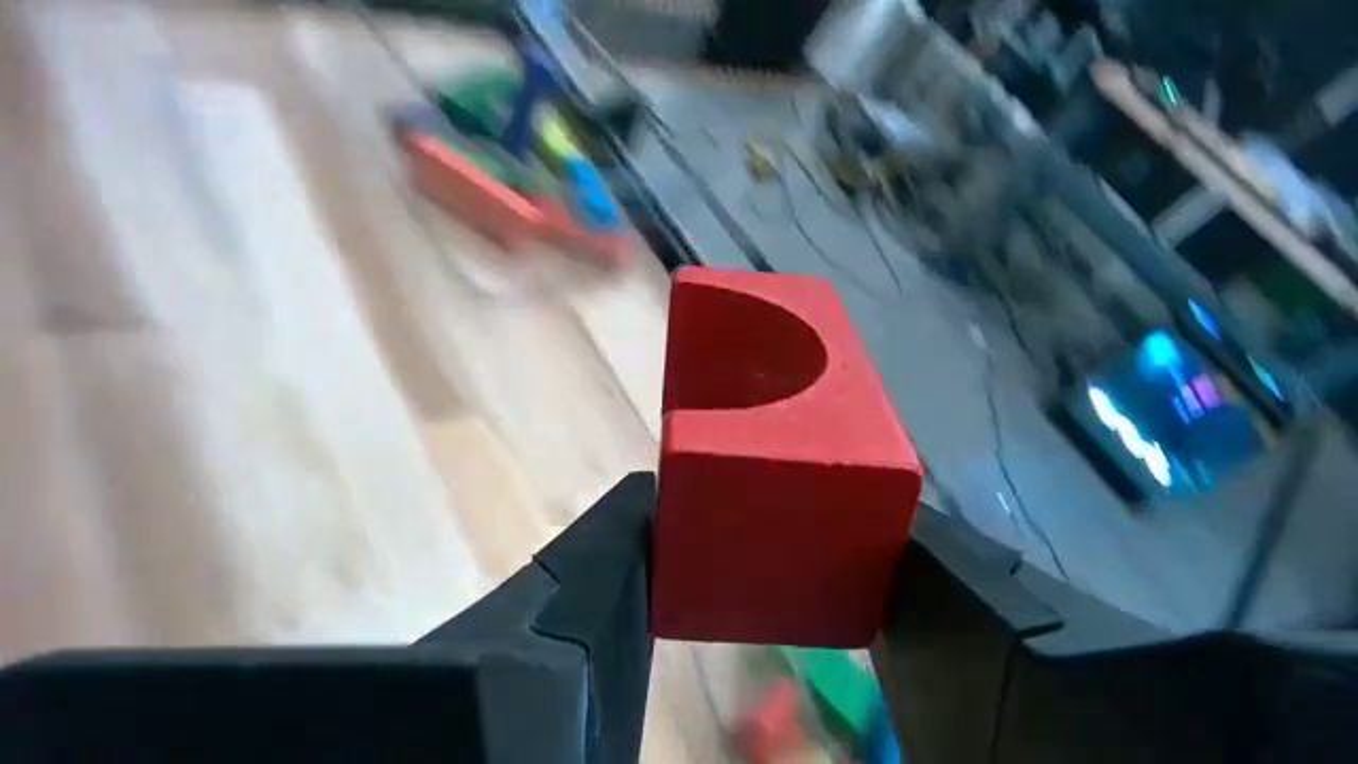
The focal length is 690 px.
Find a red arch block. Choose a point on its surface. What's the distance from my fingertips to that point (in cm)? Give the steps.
Where the fingertips would meet: pixel (761, 505), depth ~ 10.9 cm
Red arch block: pixel (790, 459), depth ~ 7.7 cm
Ahead = object depth - fingertip depth = 7.7 - 10.9 = -3.2 cm
Right of the fingertips ~ 0.0 cm
Down from the fingertips ~ -1.1 cm
Distance = sqrt(ahead**2 + right**2 + down**2) = sqrt((-3.2)**2 + 0.0**2 + (-1.1)**2) = 3.4 cm
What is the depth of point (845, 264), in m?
2.71
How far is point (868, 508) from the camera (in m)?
0.08
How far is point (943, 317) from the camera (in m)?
2.82
